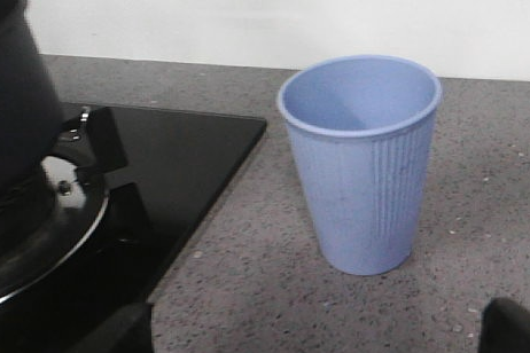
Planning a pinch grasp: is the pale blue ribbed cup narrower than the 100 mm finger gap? yes
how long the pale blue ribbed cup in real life 119 mm or so.
